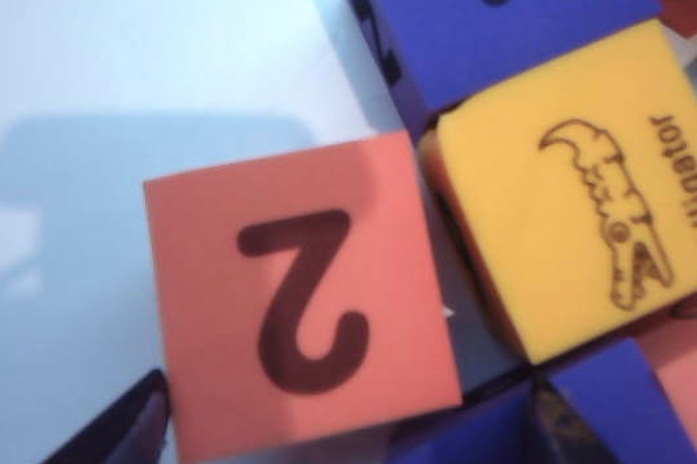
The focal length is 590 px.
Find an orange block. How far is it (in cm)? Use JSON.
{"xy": [307, 332], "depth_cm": 10.6}
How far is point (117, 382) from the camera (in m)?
0.15
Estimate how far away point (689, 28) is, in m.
0.16
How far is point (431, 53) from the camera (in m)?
0.12
